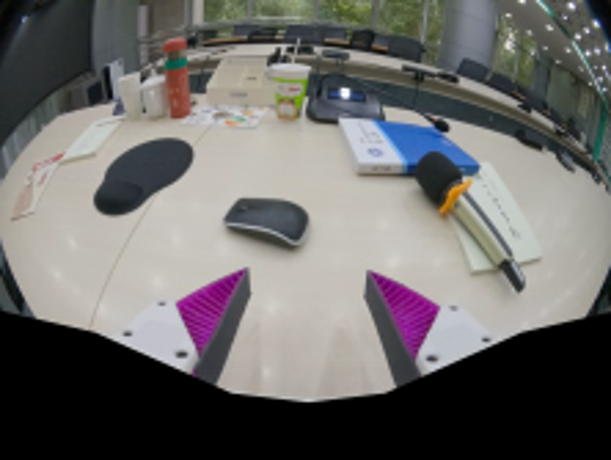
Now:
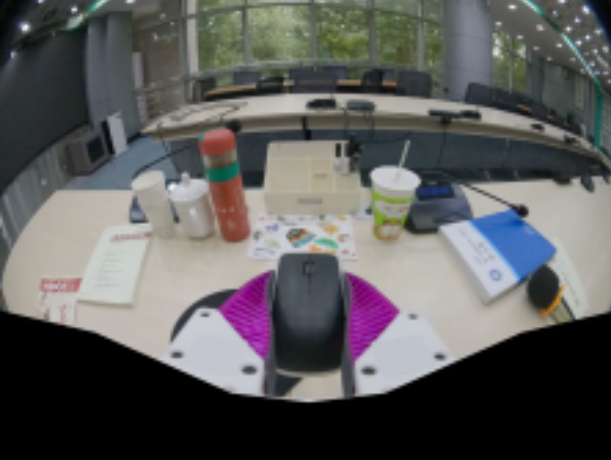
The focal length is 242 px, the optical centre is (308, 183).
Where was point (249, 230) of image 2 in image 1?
[189, 110]
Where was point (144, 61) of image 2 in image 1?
[150, 13]
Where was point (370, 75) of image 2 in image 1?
[359, 35]
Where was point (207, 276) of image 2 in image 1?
[150, 135]
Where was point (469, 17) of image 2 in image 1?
[473, 0]
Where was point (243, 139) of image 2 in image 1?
hidden
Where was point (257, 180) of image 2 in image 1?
hidden
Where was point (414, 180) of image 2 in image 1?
[306, 69]
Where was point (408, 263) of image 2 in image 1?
[296, 135]
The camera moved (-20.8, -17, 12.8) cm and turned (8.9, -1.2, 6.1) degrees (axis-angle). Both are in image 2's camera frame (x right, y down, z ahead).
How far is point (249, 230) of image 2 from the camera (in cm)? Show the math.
In image 1: (189, 110)
Lens distortion: too large to triangulate
Estimated depth ~ 48.9 cm
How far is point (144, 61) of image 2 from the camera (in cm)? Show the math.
In image 1: (150, 13)
Lens distortion: too large to triangulate
Estimated depth ~ 398.1 cm
